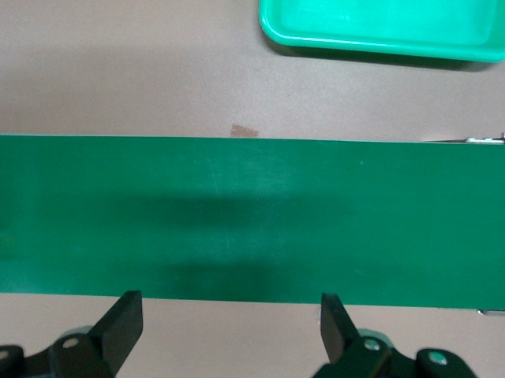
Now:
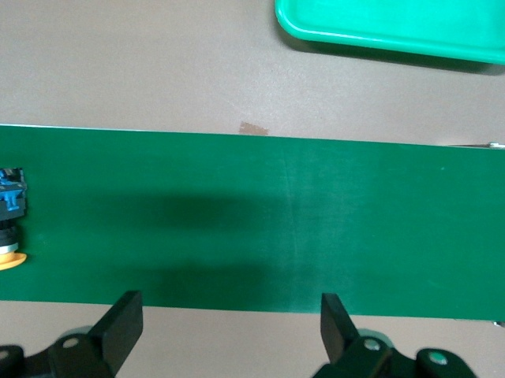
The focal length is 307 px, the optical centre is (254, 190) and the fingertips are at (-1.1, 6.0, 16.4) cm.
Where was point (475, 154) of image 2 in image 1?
[455, 150]
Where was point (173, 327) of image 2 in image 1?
[178, 317]
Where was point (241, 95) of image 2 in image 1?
[231, 99]
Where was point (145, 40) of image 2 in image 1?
[141, 51]
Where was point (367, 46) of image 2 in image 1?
[350, 49]
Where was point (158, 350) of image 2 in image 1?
[163, 339]
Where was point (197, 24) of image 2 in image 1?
[188, 34]
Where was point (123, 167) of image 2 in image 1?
[122, 170]
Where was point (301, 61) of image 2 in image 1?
[287, 65]
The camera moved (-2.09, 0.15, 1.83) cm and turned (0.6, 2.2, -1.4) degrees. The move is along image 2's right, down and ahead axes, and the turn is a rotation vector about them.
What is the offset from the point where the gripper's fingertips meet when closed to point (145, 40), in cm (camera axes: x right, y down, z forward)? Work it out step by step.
Match in image 1: (141, 51)
Lens distortion: small
Without the rotation = (141, 51) rotated by (-0.6, -2.2, 1.4) degrees = (131, 50)
Disparity in x = 131 - 145 = -14 px
Pixels from centre = 131 - 254 = -123 px
Depth = (focal length · move right - pixels from centre · move ahead) / disparity = (307 · (-2.09) - (-123) · 1.83) / (-14) = (-641.63 - (-225.09)) / (-14) = -416.54 / (-14) = 29.8 cm
Right of the camera ≈ -10.7 cm
Down from the camera ≈ -14.8 cm
From the fingertips = (right, down, depth) - fingertips = (-10.7, -14.8, 29.8) - (-1.1, 6.0, 16.4) = (-9.6, -20.8, 13.4) cm
Between the fingers? no
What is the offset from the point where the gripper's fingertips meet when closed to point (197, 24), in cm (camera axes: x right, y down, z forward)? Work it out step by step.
Match in image 1: (188, 34)
Lens distortion: small
Without the rotation = (188, 34) rotated by (-0.6, -2.2, 1.4) degrees = (180, 35)
Disparity in x = 180 - 197 = -17 px
Pixels from centre = 180 - 254 = -74 px
Depth = (focal length · move right - pixels from centre · move ahead) / disparity = (307 · (-2.09) - (-74) · 1.83) / (-17) = (-641.63 - (-135.42)) / (-17) = -506.21 / (-17) = 29.8 cm
Right of the camera ≈ -5.6 cm
Down from the camera ≈ -16.4 cm
From the fingertips = (right, down, depth) - fingertips = (-5.6, -16.4, 29.8) - (-1.1, 6.0, 16.4) = (-4.5, -22.4, 13.4) cm
Between the fingers? no
